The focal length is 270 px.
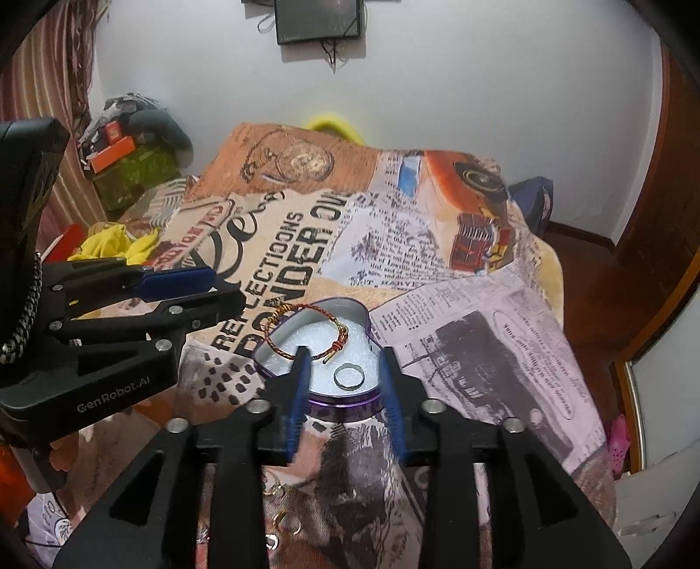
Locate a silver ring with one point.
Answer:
(348,377)

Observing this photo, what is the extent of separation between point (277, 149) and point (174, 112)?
1.324m

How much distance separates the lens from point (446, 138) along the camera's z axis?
1142mm

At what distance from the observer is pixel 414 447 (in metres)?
0.065

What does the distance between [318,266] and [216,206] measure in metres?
0.310

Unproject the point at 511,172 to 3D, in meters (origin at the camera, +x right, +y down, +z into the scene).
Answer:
(0.938, -0.646, 1.171)

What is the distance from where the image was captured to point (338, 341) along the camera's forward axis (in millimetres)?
206

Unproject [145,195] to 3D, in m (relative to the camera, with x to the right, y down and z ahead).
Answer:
(-0.886, -0.425, 0.931)

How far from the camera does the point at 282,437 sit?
6.7 cm

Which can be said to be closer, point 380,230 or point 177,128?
point 380,230

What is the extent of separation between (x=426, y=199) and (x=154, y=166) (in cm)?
156.6

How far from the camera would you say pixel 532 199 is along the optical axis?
1022mm

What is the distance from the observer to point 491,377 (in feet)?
0.623

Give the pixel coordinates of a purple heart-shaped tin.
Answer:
[350, 402]

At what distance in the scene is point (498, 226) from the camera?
0.403 metres

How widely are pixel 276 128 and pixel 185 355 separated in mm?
611

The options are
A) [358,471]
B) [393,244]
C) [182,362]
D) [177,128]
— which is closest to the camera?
[358,471]

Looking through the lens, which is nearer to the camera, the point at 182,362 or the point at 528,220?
the point at 182,362

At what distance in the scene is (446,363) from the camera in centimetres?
20.9

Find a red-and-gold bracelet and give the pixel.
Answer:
[280, 317]
